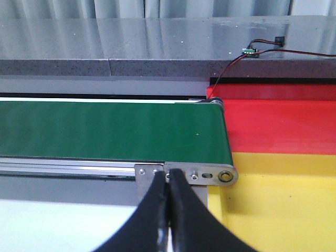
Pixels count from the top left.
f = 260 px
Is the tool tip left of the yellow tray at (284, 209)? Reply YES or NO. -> YES.
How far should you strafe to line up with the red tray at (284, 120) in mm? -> 217 mm to the right.
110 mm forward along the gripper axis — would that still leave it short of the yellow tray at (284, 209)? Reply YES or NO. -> YES.
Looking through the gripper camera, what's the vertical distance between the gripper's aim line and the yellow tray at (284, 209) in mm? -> 138 mm down.
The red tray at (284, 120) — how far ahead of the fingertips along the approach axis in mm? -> ~363 mm.
